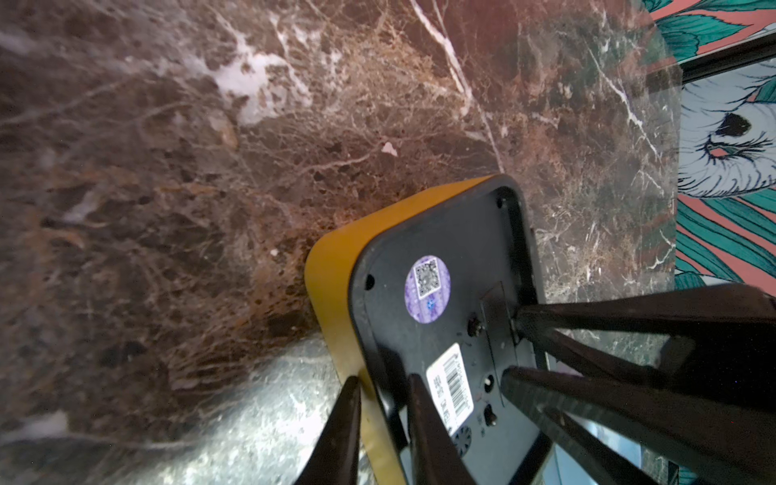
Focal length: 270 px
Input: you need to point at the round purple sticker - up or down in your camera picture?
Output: Up.
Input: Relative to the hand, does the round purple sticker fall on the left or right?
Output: Right.
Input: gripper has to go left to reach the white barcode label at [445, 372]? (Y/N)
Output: N.
